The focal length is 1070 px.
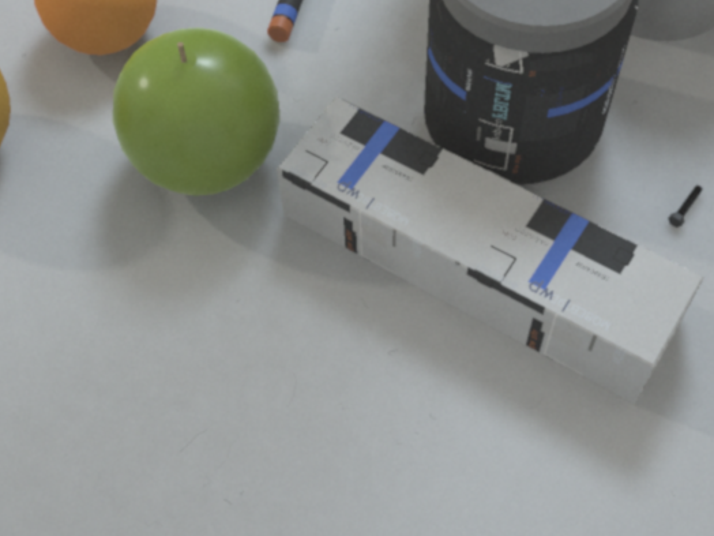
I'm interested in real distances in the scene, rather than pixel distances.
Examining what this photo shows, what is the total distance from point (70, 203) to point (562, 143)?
229 mm

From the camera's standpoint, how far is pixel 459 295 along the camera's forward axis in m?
0.458

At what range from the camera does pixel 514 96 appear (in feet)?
1.448

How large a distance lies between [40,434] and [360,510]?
0.138 m

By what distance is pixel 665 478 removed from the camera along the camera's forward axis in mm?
429

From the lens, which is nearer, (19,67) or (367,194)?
(367,194)

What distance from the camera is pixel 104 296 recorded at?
47.7 centimetres

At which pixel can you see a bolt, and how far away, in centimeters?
(684, 207), 48.7 centimeters

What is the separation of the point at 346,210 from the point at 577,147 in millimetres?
110

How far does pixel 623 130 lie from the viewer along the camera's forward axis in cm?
51.6

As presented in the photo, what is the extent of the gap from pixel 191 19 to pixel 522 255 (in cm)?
23.2

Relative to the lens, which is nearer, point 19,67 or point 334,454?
point 334,454

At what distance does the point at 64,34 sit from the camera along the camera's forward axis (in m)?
0.518

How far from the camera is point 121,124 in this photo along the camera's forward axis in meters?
0.463

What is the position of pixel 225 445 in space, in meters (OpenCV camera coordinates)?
(-0.054, 0.073, 0.440)

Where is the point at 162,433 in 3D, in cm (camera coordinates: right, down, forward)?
(-8.1, 6.9, 44.3)

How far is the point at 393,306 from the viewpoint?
47.1 centimetres
